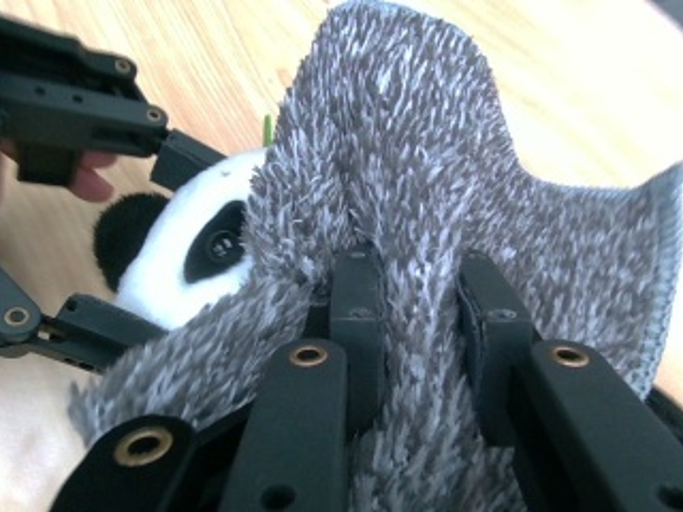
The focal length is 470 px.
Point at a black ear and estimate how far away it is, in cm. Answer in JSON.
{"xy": [126, 218], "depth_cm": 16.7}
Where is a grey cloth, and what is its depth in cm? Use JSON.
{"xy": [391, 171], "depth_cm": 9.6}
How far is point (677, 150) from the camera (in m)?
0.269
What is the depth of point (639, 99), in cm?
28.1
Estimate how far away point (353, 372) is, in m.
0.076
